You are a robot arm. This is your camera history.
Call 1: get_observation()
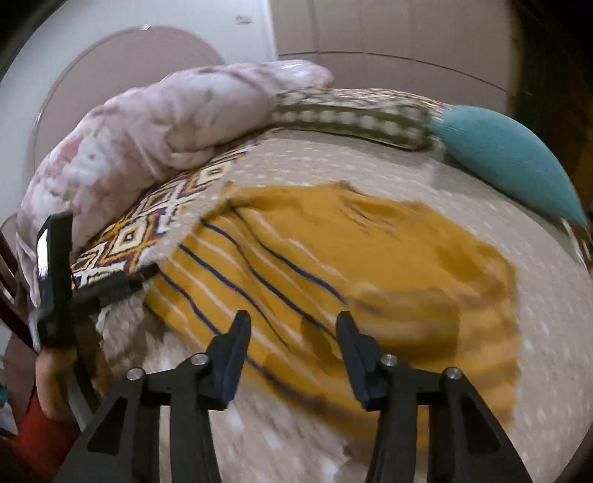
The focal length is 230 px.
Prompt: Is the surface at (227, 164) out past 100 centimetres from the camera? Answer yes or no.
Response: No.

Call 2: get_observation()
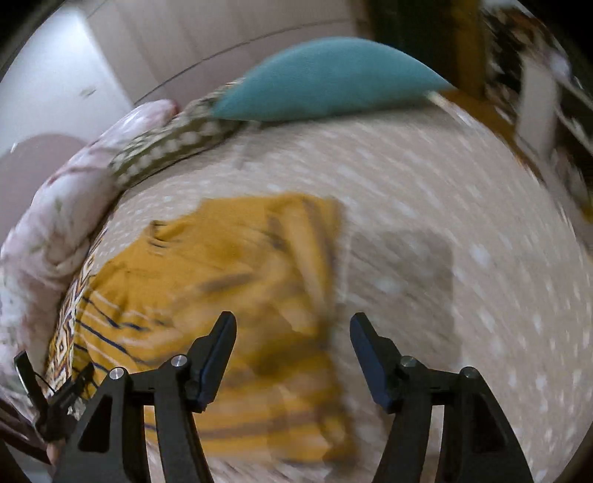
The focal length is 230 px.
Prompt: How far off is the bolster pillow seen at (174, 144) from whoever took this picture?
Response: 42.3 centimetres.

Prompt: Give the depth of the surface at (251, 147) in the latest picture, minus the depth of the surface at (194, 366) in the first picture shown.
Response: 31.6 centimetres.

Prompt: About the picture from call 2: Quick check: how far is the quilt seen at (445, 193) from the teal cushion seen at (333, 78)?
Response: 26.6 centimetres.

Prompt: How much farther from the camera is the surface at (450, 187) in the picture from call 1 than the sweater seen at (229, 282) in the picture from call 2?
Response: 14.9 centimetres.

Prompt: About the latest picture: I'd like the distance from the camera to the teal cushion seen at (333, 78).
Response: 29.4 centimetres.

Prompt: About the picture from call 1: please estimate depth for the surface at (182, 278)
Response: 23.4 centimetres.

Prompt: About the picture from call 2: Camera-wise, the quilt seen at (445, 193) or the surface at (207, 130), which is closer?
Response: The quilt seen at (445, 193).

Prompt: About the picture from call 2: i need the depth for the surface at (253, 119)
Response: 38.3 centimetres.

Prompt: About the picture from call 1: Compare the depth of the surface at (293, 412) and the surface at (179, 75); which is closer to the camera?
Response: The surface at (293, 412).

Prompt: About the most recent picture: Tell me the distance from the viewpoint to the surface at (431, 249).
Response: 18.2 centimetres.

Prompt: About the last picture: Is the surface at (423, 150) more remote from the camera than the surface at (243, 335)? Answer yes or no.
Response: Yes.

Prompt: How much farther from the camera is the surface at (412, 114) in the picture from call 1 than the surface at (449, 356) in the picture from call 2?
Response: 22.7 centimetres.

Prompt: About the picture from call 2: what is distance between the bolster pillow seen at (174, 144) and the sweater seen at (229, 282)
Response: 41.9 centimetres.

